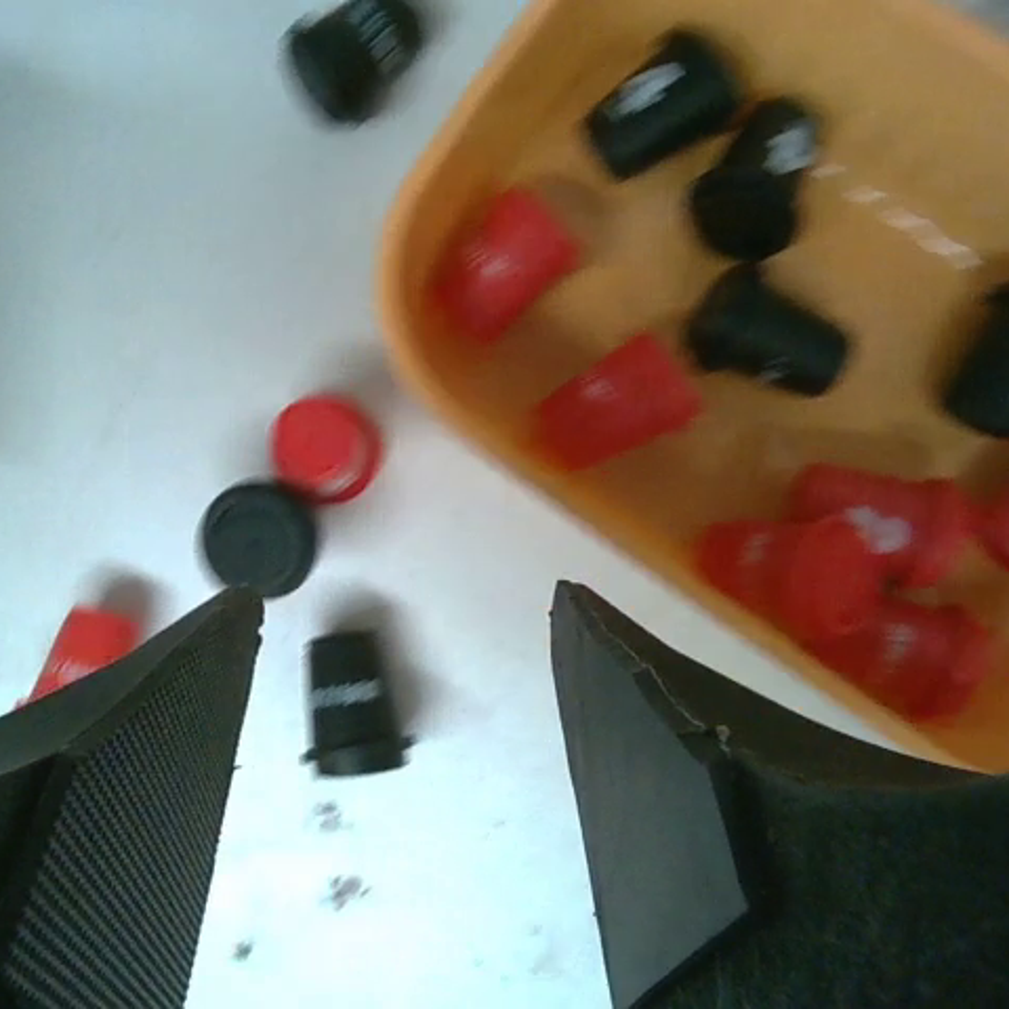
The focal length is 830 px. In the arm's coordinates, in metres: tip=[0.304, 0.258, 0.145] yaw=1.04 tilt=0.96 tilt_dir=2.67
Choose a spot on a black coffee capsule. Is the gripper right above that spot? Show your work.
Black coffee capsule: pixel (682, 99)
Where the gripper would land: (426, 594)
Offset right in the image ≈ 0.082 m
Offset up in the image ≈ 0.149 m
Image right, in the arm's axes = (cos(yaw), sin(yaw)) = (cos(1.04), sin(1.04)) = (0.506, 0.862)
Image up, in the arm's axes = (-sin(yaw), cos(yaw)) = (-0.862, 0.506)
Move = offset right × image right + offset up × image up = 0.082 × (0.506, 0.862) + 0.149 × (-0.862, 0.506) = (-0.087, 0.146) m
New position = tip + move = (0.304, 0.258) + (-0.087, 0.146) = (0.217, 0.404) m
Length of the move = √((-0.087)² + 0.146²) = 0.170 m
Lined up (within 0.02 m)? 0.170 ≥ 0.02, so no
